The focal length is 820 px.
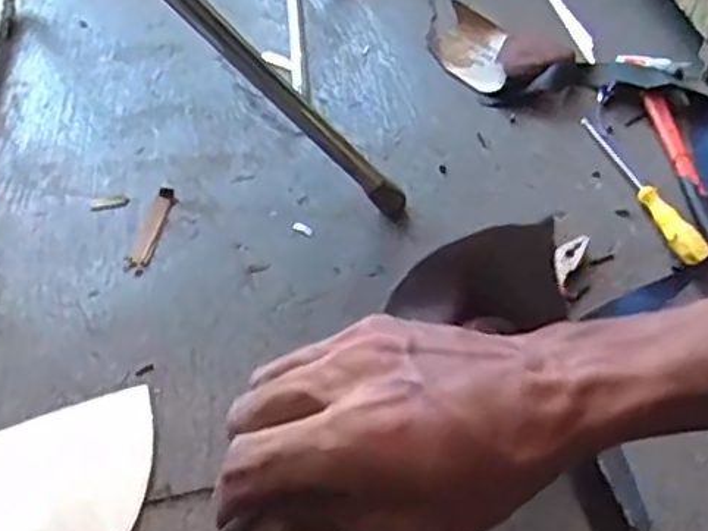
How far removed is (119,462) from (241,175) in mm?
296

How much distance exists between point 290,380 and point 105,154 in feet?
2.038

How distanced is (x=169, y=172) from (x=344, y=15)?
0.291 m

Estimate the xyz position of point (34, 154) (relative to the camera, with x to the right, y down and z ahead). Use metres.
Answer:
(-0.322, -0.115, 0.864)

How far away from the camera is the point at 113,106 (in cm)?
90.0

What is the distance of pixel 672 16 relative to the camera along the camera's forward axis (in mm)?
889

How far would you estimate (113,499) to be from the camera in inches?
26.42

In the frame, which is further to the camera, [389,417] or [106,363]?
[106,363]

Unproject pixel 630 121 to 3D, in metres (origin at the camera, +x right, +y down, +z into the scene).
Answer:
(0.299, -0.156, 0.855)

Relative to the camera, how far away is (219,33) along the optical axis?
0.611 m

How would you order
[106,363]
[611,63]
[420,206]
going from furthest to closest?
1. [611,63]
2. [420,206]
3. [106,363]

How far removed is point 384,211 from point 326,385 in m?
0.496

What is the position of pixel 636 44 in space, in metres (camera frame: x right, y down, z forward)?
(0.324, -0.253, 0.898)

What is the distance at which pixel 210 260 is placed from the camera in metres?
0.787

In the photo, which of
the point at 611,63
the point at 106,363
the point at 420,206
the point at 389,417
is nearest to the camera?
the point at 389,417

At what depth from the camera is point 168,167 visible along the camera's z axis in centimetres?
84.9

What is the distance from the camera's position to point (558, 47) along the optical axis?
0.896m

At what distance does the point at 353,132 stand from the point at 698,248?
14.49 inches

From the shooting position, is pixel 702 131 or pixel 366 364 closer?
pixel 366 364

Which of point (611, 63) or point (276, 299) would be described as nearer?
point (276, 299)

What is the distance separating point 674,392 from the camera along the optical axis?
0.303 metres

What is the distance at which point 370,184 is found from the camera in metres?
0.759

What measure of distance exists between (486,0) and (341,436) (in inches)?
31.64
